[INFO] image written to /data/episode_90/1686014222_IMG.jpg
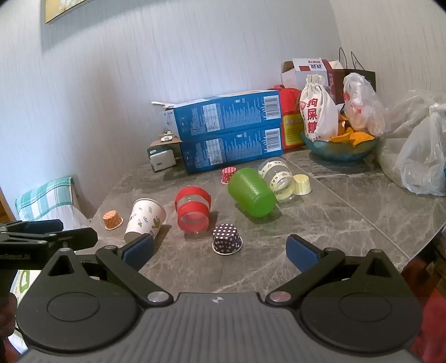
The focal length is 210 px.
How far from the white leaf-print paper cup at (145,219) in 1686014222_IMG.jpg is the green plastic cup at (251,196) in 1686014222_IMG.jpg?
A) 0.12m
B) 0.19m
B
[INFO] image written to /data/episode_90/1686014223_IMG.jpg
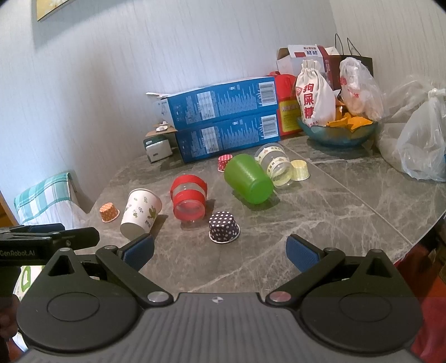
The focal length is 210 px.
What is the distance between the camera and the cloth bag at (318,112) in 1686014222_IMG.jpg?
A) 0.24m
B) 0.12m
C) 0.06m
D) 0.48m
D
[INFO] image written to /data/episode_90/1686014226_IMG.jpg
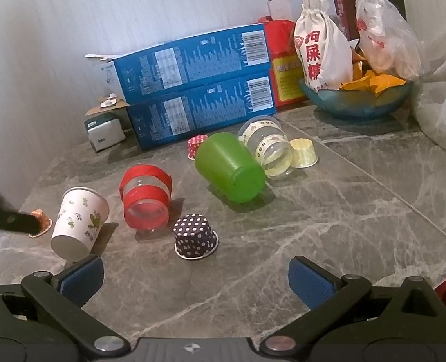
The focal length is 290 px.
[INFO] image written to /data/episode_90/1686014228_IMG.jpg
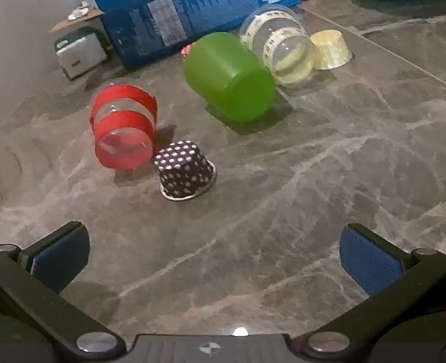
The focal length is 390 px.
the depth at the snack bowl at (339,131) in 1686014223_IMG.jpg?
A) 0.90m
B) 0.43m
B
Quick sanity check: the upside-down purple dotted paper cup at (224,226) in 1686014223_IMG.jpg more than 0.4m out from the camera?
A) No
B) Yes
A
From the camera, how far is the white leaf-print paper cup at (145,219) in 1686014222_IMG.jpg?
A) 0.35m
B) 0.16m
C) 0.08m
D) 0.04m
A
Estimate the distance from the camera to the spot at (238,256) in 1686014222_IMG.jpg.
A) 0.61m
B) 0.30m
B
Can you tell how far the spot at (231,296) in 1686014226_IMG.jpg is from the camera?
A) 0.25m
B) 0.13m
A
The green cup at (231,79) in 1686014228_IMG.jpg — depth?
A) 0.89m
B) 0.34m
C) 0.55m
B
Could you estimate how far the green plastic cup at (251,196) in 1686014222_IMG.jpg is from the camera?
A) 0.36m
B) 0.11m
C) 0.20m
A
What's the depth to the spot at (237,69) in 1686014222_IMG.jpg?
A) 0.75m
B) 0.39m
A
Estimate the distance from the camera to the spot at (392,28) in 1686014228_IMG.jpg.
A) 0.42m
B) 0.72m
A
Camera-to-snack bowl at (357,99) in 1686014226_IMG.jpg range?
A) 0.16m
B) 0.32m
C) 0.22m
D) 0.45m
D
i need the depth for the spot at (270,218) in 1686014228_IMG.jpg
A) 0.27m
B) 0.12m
A
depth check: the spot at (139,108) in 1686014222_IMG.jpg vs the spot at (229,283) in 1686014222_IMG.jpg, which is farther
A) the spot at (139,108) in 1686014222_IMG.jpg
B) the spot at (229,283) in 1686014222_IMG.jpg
A
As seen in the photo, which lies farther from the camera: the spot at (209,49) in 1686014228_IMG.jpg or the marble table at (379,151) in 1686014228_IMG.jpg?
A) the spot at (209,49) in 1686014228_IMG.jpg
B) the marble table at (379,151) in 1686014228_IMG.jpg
A
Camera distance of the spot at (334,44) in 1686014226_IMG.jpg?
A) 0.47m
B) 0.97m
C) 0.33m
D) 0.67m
A
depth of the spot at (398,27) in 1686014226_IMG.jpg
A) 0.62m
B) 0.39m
B
